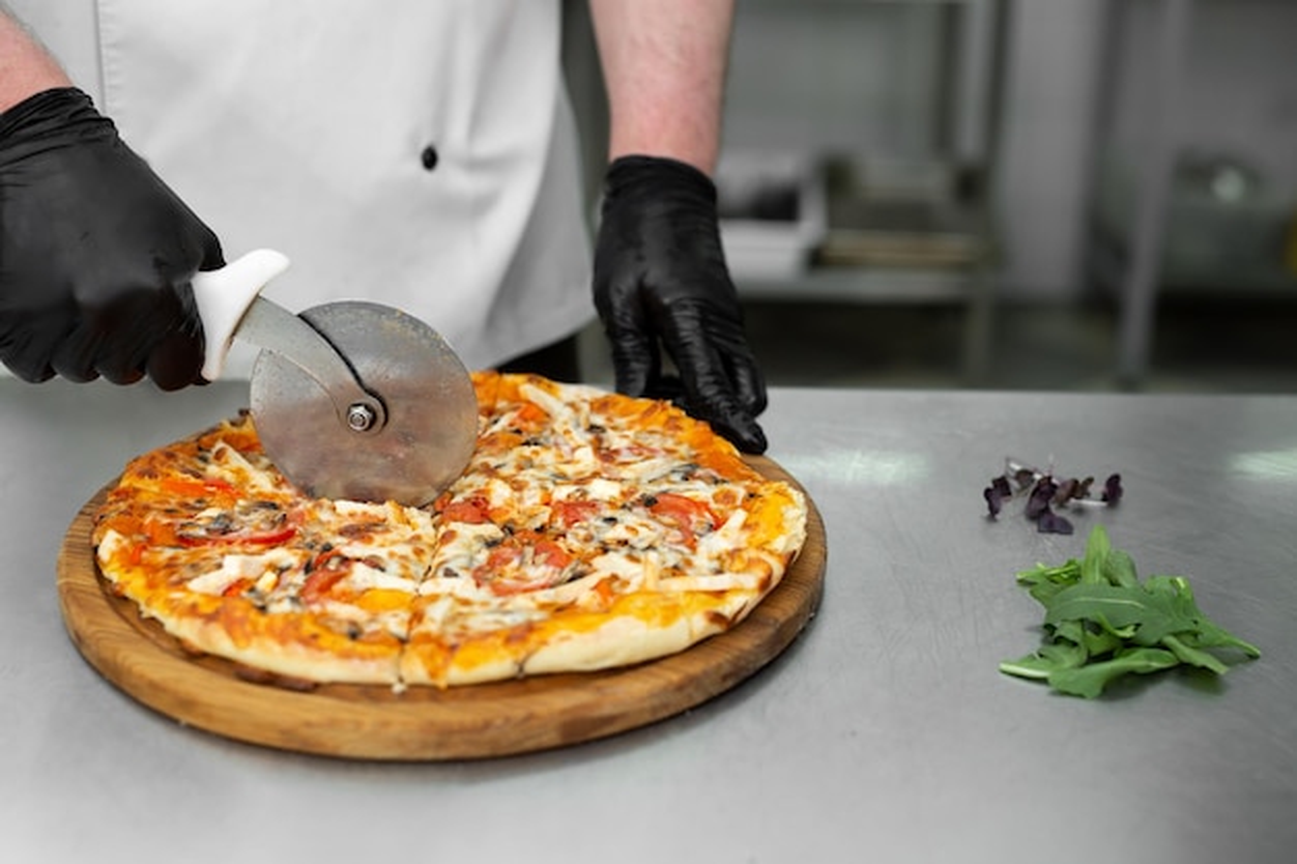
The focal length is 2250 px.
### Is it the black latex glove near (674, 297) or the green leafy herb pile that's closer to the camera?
The green leafy herb pile

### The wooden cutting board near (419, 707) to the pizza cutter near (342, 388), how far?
Around 199 millimetres

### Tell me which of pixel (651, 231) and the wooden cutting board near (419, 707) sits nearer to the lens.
The wooden cutting board near (419, 707)

